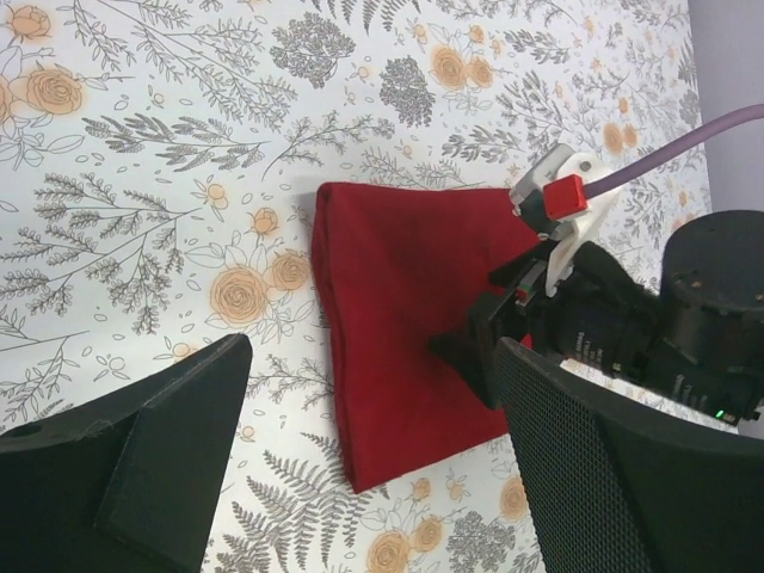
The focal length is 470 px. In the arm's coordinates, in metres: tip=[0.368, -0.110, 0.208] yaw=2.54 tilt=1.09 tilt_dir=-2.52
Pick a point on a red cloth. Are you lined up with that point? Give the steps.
Red cloth: pixel (404, 259)
Where the gripper would land if lowered straight down: (214, 345)
Error right in the image ≈ 0.141 m
Error up in the image ≈ 0.068 m
Image right, in the arm's axes = (cos(yaw), sin(yaw)) = (cos(2.54), sin(2.54)) = (-0.824, 0.566)
Image up, in the arm's axes = (-sin(yaw), cos(yaw)) = (-0.566, -0.824)
Move = error right × image right + error up × image up = 0.141 × (-0.824, 0.566) + 0.068 × (-0.566, -0.824) = (-0.155, 0.024) m
Goal = tip + move = (0.368, -0.110) + (-0.155, 0.024) = (0.213, -0.086) m
Length of the move = √((-0.155)² + 0.024²) = 0.157 m
Lined up (within 0.02 m)? 0.157 ≥ 0.02, so no
